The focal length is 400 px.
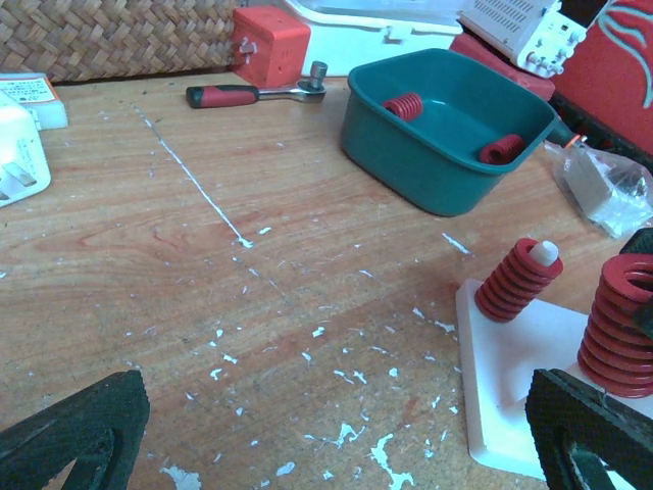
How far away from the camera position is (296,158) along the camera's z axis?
0.35m

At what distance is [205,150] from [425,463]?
268 millimetres

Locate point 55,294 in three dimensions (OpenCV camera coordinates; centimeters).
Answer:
(-14.4, 2.3, 20.4)

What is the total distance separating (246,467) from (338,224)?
0.18 m

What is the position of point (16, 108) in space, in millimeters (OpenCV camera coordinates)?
(-167, -74, 207)

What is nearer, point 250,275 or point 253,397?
point 253,397

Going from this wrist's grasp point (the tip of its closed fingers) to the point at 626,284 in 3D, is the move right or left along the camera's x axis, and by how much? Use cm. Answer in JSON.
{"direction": "right", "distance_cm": 10.3}

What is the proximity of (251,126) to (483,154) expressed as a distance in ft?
0.81

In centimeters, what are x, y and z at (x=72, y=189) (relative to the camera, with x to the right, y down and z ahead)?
(-16.8, -3.9, 25.4)

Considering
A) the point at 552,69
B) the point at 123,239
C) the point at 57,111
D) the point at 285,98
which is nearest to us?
the point at 123,239

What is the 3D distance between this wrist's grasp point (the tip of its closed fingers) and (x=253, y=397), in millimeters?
118

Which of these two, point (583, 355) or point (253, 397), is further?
point (253, 397)

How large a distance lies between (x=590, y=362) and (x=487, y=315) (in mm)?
103

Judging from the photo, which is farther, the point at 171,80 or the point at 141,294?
the point at 171,80

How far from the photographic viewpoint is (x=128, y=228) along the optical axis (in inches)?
9.70

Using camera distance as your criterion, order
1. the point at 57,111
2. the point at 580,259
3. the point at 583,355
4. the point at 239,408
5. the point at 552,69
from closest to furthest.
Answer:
the point at 583,355 < the point at 239,408 < the point at 57,111 < the point at 580,259 < the point at 552,69

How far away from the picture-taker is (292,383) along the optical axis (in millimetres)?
209

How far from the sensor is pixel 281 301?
0.24 metres

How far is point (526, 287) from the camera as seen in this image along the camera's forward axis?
0.24 m

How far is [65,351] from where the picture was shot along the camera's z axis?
0.19m

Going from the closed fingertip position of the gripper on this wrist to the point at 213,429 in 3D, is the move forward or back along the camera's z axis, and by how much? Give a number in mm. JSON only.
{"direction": "forward", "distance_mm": 88}

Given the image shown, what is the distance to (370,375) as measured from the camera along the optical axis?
0.739ft

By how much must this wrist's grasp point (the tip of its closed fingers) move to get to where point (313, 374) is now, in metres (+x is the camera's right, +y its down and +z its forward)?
(-0.011, 0.034, 0.121)

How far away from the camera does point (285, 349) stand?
221 mm

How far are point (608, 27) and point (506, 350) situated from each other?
0.61 metres

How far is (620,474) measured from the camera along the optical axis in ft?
0.21

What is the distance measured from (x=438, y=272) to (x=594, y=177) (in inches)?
9.90
